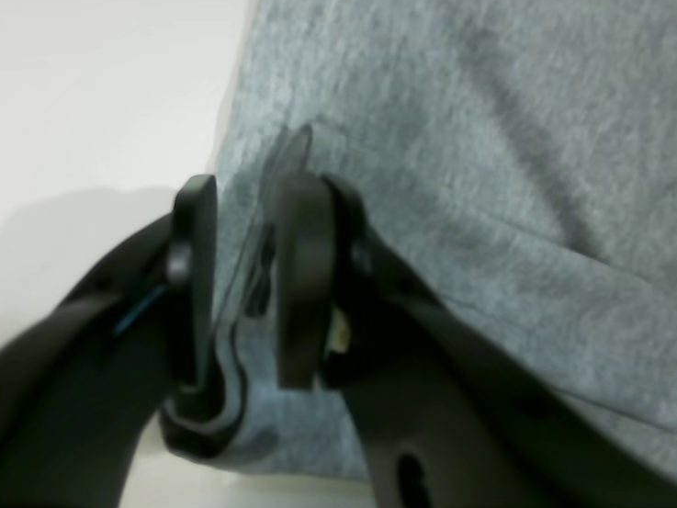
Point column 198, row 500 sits 158 millimeters from the camera.
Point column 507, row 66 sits 203 millimeters from the camera.
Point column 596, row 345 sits 210 millimeters from the camera.
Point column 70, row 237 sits 133 millimeters from the camera.
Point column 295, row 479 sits 173 millimeters from the camera.
